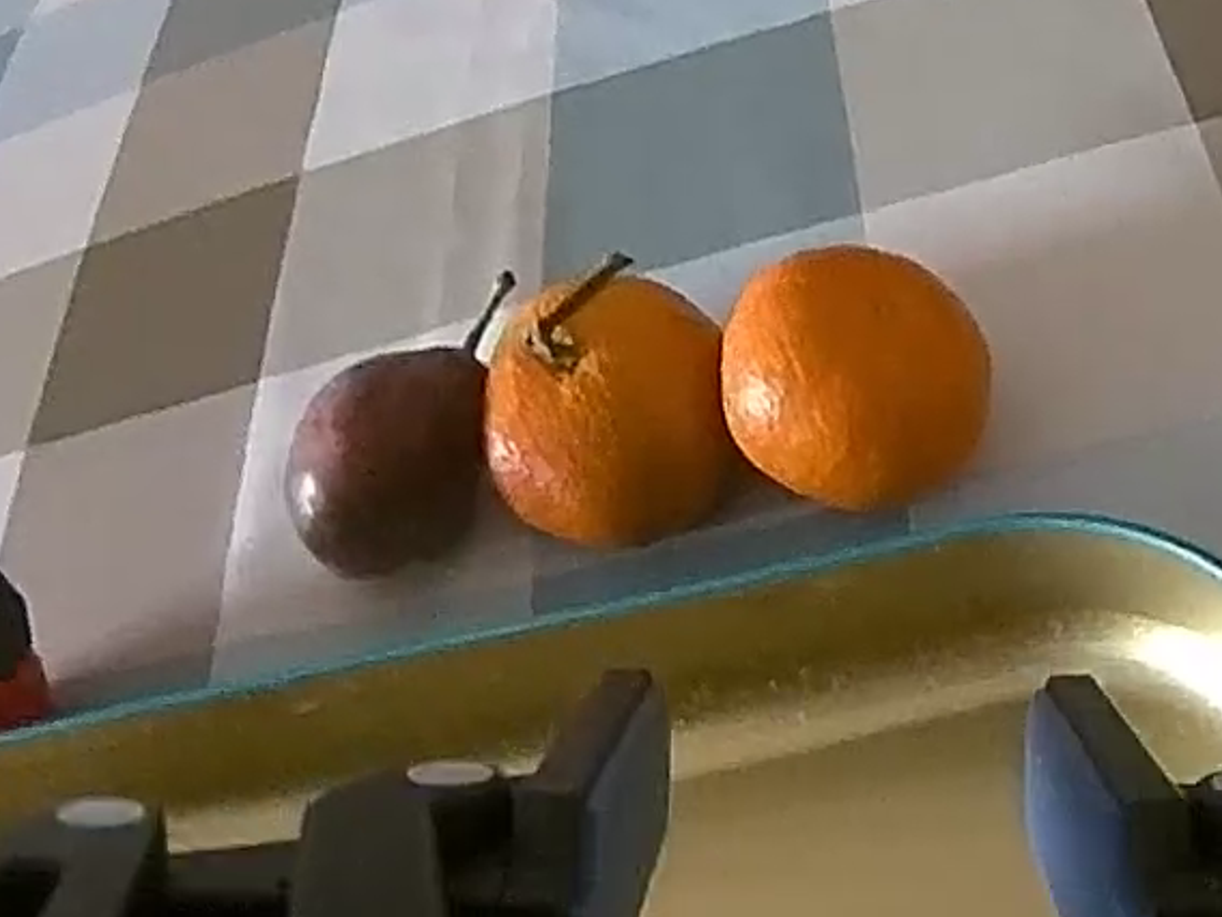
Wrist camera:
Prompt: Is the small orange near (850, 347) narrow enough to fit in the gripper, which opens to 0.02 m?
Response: no

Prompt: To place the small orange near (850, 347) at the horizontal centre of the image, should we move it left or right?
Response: left

